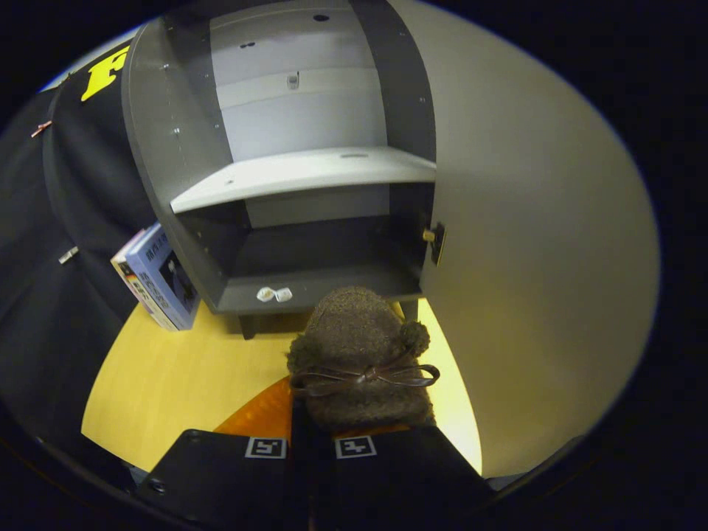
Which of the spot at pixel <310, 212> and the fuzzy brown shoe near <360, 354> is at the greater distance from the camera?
spot at pixel <310, 212>
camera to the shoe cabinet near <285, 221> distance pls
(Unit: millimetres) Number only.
560
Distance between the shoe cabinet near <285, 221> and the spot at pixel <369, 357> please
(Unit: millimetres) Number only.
508
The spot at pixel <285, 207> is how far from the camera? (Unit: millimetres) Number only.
535
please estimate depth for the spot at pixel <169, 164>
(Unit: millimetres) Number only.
216
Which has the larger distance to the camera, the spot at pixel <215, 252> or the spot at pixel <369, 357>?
spot at pixel <215, 252>
